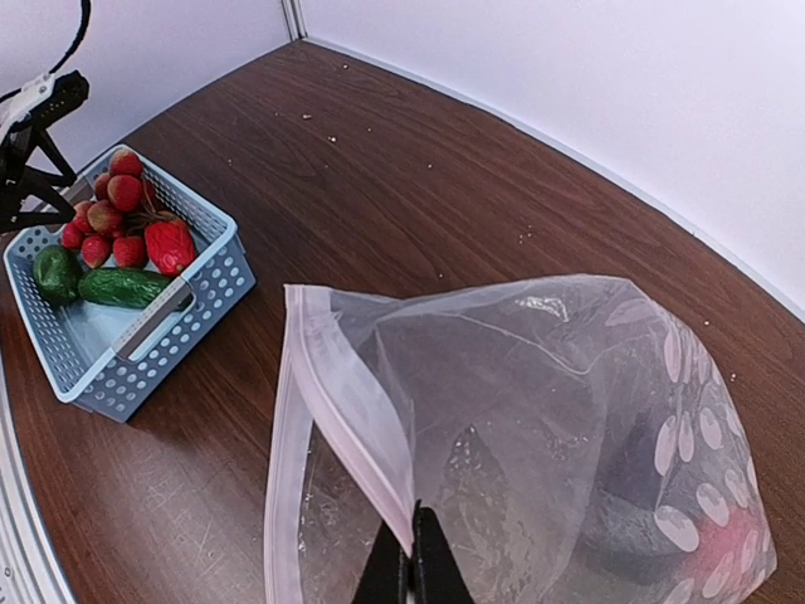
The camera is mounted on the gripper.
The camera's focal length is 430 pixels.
(1) Suppose two grippers wait at opposite side edges of the image. Which one, right or left, has the shorter reach to the light-blue basket located at column 105, row 355?
(A) right (B) left
Solution: B
(2) In photo terms, if a rope tied to the light-blue basket located at column 105, row 355 is pulled rightwards, does the light-blue basket located at column 105, row 355 move toward the centre or away from the centre?
(A) toward the centre (B) away from the centre
Solution: A
(3) If you had to nudge the red pepper located at column 169, row 239 out of the gripper's reach, which direction, right or left, in the camera frame would you nudge it?
(A) right (B) left
Solution: B
